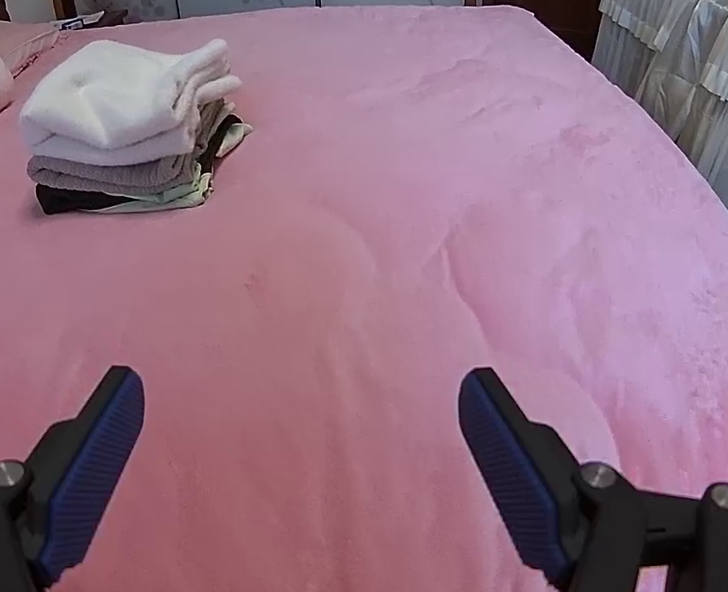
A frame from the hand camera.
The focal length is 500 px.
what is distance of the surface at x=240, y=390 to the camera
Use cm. about 40.7 cm
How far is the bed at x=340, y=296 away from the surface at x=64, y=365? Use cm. about 28.4 cm
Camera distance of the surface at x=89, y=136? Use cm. about 54.3 cm
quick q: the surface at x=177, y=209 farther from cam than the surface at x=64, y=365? yep
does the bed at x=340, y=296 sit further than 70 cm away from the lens nope
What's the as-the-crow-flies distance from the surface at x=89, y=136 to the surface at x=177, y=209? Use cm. about 15.5 cm
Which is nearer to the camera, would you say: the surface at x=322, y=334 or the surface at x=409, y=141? the surface at x=322, y=334
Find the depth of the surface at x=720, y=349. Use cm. about 42.6 cm
